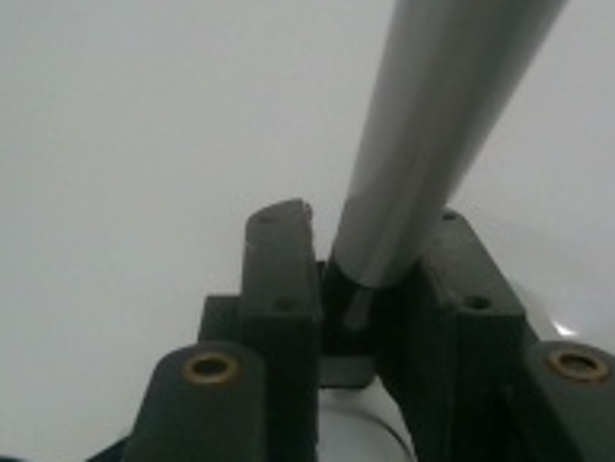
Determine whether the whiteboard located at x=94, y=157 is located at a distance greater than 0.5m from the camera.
nope
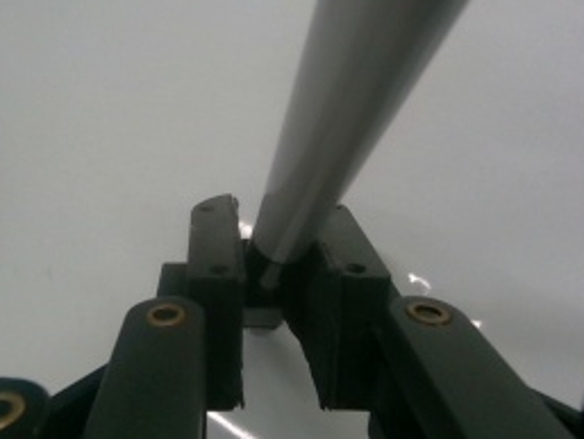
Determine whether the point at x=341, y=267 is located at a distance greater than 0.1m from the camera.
nope
